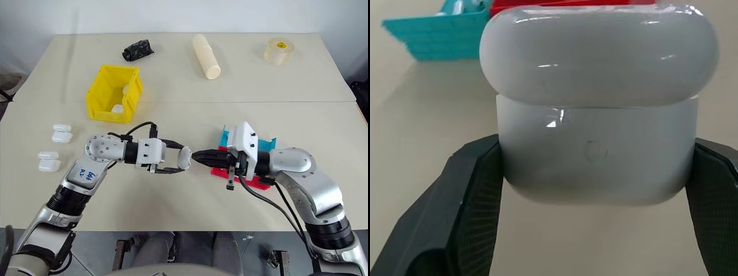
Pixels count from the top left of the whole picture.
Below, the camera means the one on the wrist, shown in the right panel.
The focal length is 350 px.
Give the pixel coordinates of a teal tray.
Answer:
[429, 35]

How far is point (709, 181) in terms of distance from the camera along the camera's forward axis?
79 millimetres

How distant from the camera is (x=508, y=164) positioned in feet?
0.299

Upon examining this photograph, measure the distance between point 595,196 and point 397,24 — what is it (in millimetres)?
212

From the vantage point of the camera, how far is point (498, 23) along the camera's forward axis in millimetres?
80

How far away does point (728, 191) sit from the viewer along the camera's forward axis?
0.232 ft

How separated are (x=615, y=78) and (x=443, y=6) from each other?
10.17 inches

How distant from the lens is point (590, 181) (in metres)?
0.084

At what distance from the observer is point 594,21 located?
0.075 m

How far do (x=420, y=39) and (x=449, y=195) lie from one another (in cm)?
20.4

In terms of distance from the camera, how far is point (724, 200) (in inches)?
2.84

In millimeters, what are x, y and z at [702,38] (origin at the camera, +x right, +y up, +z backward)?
(33, 22, -74)

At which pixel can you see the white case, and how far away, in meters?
(597,114), 0.080 meters

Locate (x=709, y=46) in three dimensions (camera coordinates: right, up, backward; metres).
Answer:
(0.034, 0.020, -0.075)

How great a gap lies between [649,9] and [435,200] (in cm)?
6.0

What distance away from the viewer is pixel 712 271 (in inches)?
3.08
